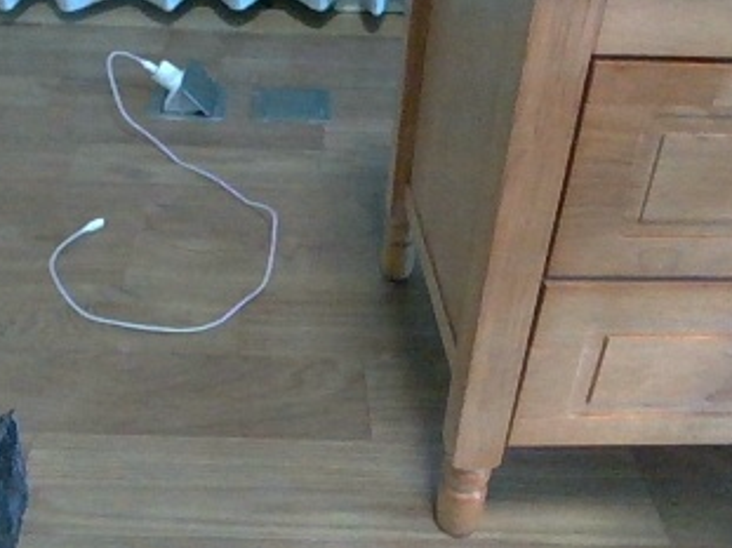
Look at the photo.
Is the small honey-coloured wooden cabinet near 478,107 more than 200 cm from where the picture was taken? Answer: no
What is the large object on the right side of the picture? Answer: A wooden cabinet with drawers
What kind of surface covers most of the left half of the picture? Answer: A wood-look floor
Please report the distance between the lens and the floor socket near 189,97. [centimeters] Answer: around 142.7 cm
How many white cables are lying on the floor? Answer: There is one white cable on the floor.
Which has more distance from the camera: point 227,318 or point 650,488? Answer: point 227,318
